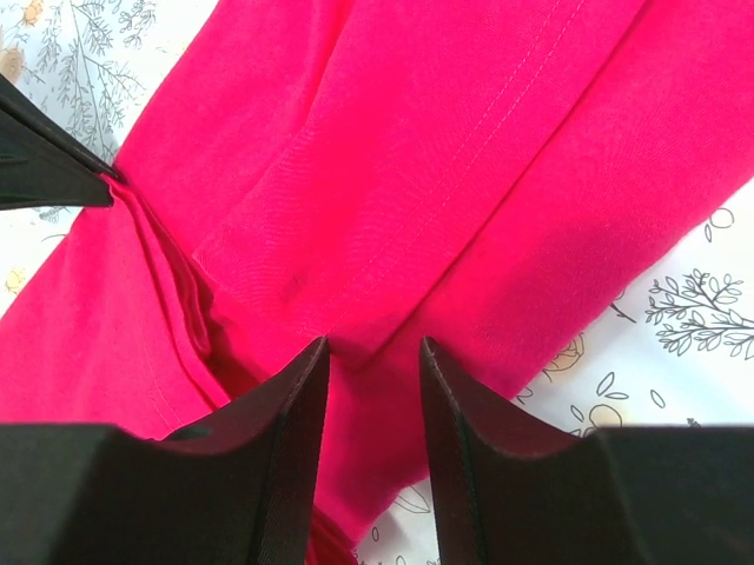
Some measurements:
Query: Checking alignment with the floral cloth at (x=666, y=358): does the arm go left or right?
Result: right
